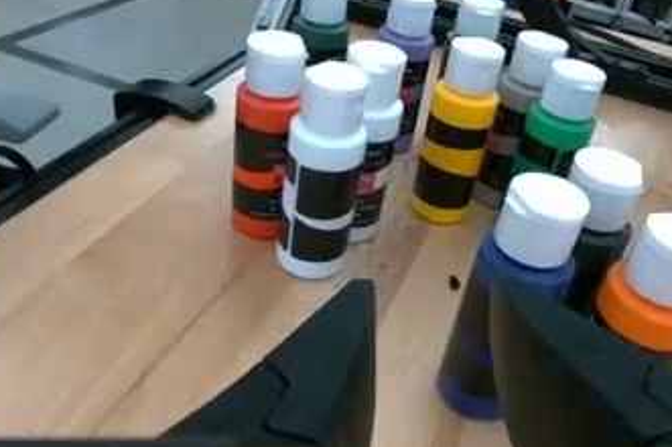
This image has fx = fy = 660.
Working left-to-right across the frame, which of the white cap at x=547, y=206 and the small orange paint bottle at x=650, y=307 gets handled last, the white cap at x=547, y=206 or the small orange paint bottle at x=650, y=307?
the small orange paint bottle
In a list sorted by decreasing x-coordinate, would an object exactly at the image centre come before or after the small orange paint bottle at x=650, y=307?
after
